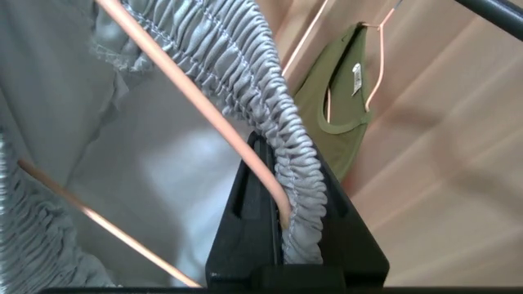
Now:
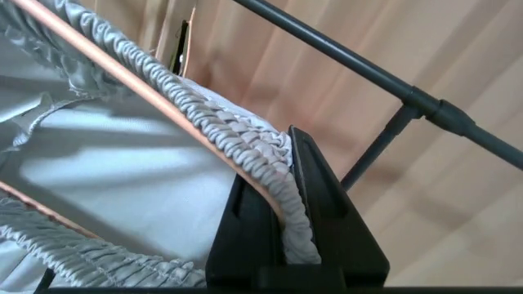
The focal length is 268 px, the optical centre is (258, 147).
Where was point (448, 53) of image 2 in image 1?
out of view
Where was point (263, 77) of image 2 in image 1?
[438, 107]
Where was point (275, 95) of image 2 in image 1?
[447, 130]
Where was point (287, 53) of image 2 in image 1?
[488, 84]
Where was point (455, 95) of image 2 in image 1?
out of view
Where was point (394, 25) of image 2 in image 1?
out of view
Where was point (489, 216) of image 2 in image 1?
out of view
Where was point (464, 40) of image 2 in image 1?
out of view
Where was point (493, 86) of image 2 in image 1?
out of view
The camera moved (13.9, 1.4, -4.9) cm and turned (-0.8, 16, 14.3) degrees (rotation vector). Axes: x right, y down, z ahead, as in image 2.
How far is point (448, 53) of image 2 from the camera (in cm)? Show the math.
Same point in image 1: out of view, so can't triangulate
Estimated depth ≈ 45.3 cm
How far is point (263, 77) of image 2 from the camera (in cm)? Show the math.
Same point in image 1: (438, 107)
Lens distortion: small
Without the rotation = (438, 107) rotated by (0.8, -16, -14.3) degrees = (332, 79)
Disparity in x = 332 - 263 = 69 px
Pixels from centre = 332 - 258 = 74 px
Depth = (focal length × move right - pixels from centre × move ahead) / disparity = (268 × 13.9 - 74 × (-4.9)) / 69 = (3725.2 - (-362.6)) / 69 = 4087.8 / 69 = 59.2 cm
